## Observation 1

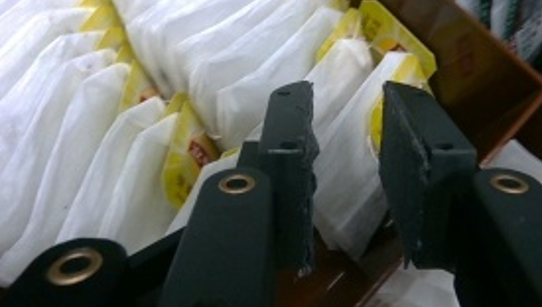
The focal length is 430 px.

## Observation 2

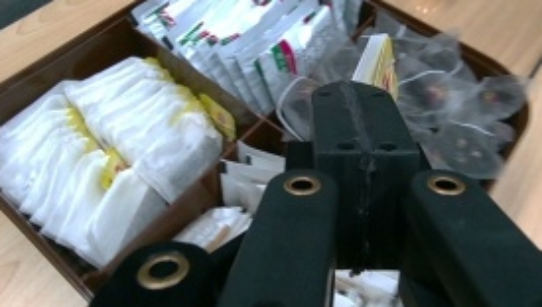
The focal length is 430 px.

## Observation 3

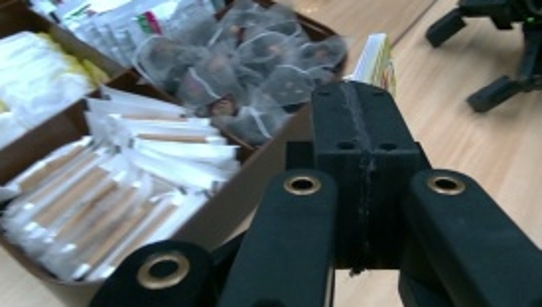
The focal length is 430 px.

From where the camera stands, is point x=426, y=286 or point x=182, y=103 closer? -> point x=426, y=286
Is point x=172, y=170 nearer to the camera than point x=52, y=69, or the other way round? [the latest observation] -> point x=172, y=170
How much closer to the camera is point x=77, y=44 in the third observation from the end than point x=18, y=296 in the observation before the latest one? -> 0.146m
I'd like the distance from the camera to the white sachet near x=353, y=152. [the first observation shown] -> 0.115m
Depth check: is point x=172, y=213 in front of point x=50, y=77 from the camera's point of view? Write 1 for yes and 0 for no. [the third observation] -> 1
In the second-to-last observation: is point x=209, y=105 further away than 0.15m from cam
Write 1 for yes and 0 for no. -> 1
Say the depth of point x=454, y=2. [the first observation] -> 0.110m
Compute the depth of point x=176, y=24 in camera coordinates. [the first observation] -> 0.114m
